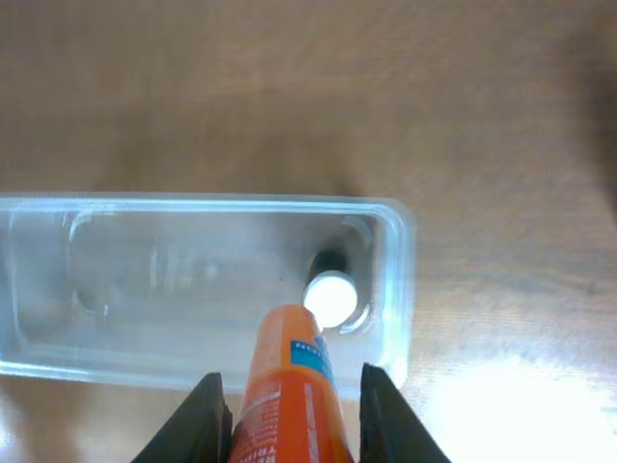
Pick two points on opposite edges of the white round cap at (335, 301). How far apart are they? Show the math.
Actual size ≈ 3.1 cm
Opposite edges: (317, 277), (347, 318)
Size in the image = √((347 − 317)² + (318 − 277)²) = 51 px
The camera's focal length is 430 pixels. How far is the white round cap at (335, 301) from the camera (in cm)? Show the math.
Depth = focal length × actual size / size in the image = 430 × 3.1 / 51 = 26.1 cm
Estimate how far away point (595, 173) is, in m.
0.35
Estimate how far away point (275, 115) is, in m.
0.38
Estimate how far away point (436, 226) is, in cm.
36.8
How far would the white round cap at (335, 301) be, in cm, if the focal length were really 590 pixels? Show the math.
Depth = focal length × actual size / size in the image = 590 × 3.1 / 51 = 35.9 cm
